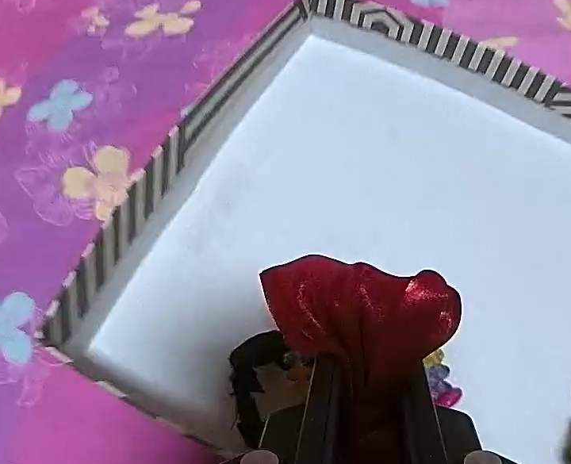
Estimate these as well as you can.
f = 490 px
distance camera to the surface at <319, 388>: 10.0 centimetres
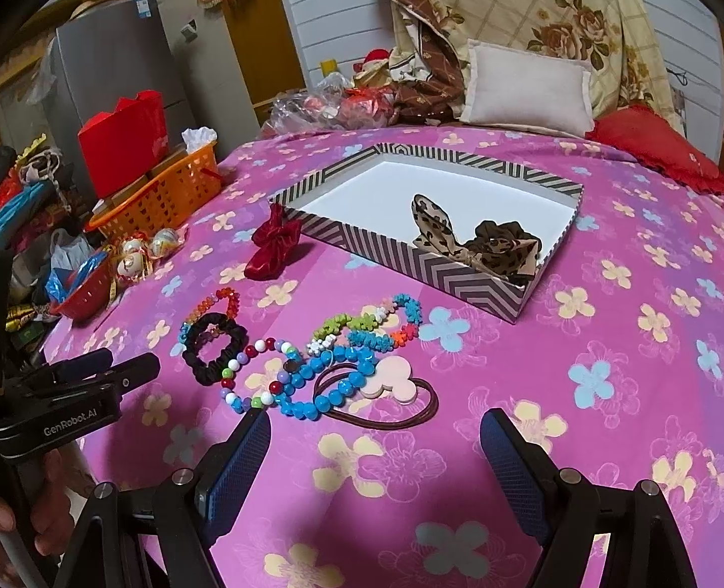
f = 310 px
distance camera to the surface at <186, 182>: 53.6 centimetres
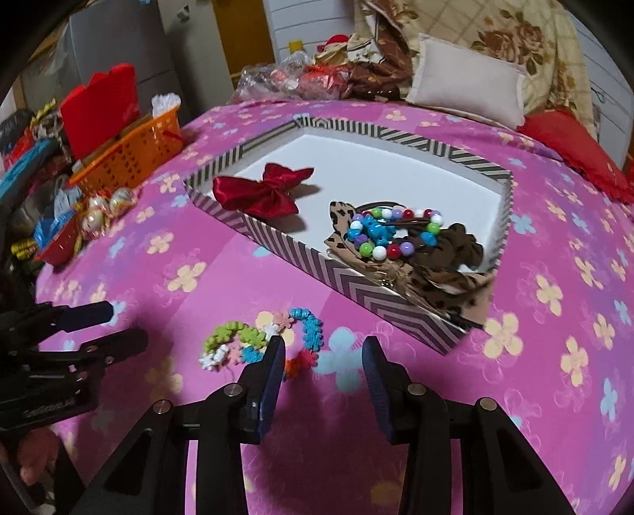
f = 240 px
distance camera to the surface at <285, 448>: 11.6 centimetres
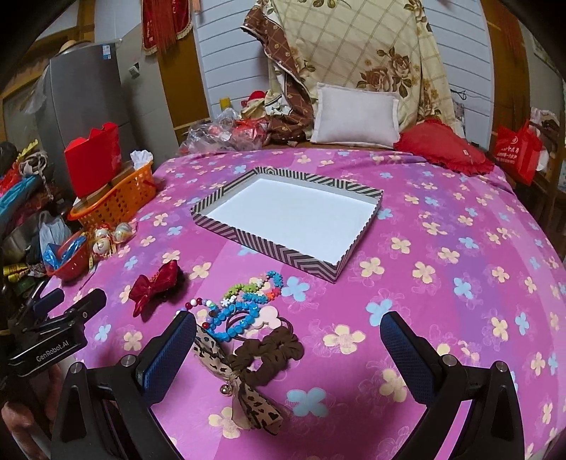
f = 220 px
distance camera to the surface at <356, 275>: 29.3 centimetres
